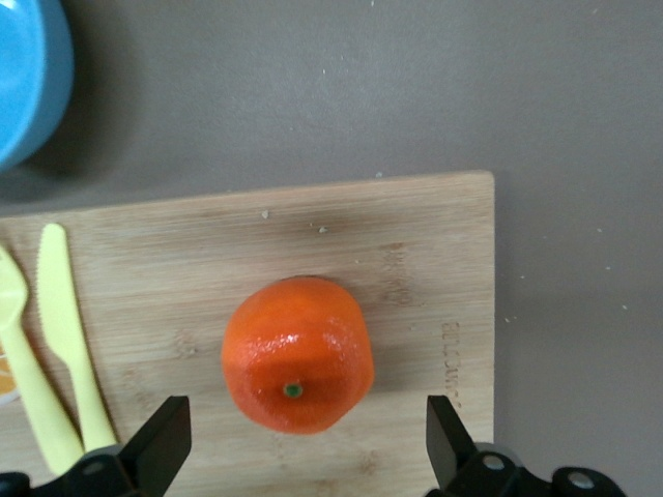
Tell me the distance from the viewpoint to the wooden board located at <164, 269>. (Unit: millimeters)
Its depth is about 217 mm.
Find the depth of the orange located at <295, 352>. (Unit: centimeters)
It's 17.1 cm away.
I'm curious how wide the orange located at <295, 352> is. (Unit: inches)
Looks like 2.6 in.
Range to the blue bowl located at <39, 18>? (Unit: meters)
I'd say 0.151 m.
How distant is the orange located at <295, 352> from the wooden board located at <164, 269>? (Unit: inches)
Straight line: 3.7 in.
